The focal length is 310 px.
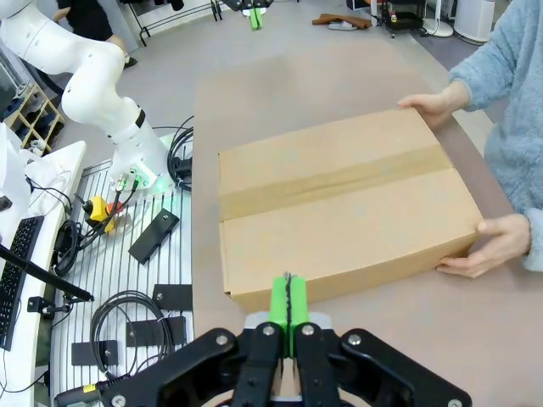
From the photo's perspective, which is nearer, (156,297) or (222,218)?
(222,218)

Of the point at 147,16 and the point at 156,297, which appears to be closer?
the point at 156,297

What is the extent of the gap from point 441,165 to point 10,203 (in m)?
1.377

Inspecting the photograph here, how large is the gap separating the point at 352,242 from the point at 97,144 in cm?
259.0

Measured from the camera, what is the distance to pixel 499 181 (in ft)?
1.659

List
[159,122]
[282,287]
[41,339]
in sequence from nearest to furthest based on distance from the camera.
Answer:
[282,287] → [41,339] → [159,122]

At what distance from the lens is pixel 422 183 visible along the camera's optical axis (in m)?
0.386

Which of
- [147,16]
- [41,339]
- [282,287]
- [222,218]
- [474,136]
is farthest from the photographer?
[147,16]

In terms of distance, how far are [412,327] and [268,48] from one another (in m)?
2.731

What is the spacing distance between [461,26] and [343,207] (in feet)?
10.027

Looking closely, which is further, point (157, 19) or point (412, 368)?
point (157, 19)

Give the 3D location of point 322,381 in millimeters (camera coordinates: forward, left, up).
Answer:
(80, -15, -51)

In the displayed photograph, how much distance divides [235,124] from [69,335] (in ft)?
2.271

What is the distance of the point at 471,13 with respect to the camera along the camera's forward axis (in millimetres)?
1931

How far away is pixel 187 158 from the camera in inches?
32.09

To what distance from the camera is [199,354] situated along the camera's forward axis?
0.093 m

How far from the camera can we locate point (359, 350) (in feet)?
0.303

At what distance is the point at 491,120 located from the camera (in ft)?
5.345

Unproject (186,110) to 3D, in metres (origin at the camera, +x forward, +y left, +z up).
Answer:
(2.213, 0.667, 0.783)

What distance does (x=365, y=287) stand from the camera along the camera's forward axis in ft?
1.374

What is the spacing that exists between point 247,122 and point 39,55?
50.6 cm

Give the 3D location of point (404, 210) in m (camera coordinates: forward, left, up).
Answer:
(0.370, -0.173, 0.000)

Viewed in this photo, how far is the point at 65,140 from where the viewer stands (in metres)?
2.507
